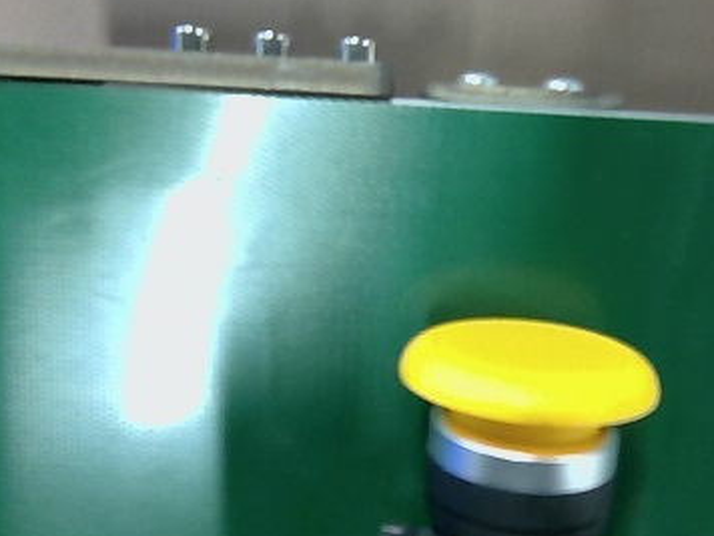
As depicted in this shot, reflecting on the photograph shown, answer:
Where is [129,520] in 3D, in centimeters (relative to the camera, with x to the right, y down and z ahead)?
(-4.2, 4.6, 17.3)

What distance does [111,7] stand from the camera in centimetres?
22.4

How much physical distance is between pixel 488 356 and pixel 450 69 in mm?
92

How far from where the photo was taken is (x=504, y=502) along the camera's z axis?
150 mm

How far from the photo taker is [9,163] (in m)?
0.162

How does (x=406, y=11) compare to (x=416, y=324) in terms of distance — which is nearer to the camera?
(x=416, y=324)

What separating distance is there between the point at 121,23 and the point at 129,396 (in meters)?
0.099

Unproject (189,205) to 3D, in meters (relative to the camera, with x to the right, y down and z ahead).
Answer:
(-0.029, -0.011, 0.162)

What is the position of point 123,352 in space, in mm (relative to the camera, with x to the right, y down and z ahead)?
(-41, 15, 167)

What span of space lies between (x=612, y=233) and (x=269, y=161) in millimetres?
61

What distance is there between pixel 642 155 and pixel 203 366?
85 mm

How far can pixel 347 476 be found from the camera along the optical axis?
16.9 centimetres

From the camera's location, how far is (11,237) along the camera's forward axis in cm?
16.4

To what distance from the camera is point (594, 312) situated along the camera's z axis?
163 millimetres

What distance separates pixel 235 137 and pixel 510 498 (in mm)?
76

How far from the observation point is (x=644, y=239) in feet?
0.525

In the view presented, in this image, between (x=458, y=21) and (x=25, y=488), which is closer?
(x=25, y=488)

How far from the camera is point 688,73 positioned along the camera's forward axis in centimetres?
21.8

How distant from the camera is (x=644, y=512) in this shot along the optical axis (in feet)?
0.552

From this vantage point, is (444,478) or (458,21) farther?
(458,21)
